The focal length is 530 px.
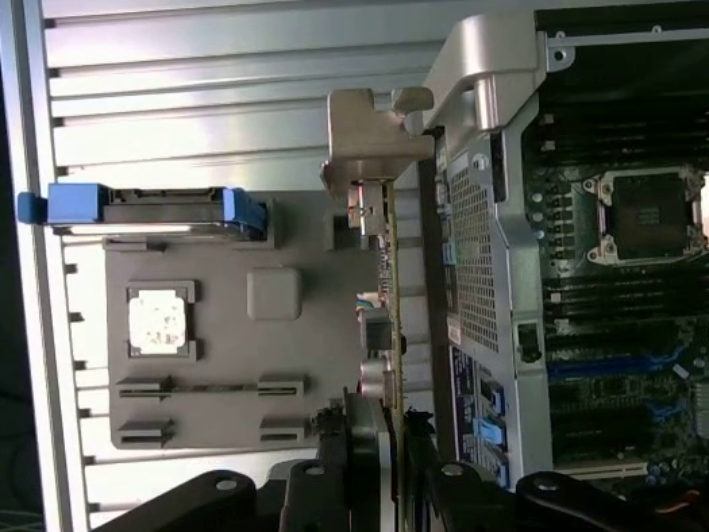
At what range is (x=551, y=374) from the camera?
41.9 centimetres

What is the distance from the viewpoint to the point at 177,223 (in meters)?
0.28

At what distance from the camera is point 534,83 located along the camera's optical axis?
0.892 feet

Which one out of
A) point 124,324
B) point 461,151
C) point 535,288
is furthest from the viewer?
point 124,324

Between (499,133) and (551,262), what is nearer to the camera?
(499,133)

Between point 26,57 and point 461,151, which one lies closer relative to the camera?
point 461,151

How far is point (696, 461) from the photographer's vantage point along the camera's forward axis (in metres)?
0.43

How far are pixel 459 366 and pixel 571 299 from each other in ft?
0.34

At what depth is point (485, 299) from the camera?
31.4 centimetres

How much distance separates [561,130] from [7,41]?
45.2 centimetres

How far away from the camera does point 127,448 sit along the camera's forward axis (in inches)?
15.99

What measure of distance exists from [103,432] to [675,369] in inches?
18.49

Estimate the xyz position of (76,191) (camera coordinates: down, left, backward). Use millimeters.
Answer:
(-39, 144, -271)

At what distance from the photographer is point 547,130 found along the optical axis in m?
0.41

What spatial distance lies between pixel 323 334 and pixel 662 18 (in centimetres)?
30.1

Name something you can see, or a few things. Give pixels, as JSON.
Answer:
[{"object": "gpu", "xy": [384, 299]}]

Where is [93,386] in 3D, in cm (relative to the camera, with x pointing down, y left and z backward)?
(10.0, 21.6, -43.3)

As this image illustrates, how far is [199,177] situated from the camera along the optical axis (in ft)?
1.42
